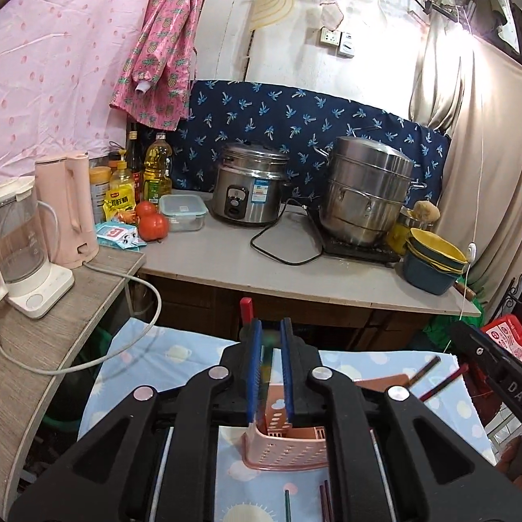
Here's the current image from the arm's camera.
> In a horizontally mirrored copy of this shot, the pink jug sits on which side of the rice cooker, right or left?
right
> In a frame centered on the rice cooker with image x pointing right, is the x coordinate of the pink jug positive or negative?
negative
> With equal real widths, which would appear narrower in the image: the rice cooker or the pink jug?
the rice cooker
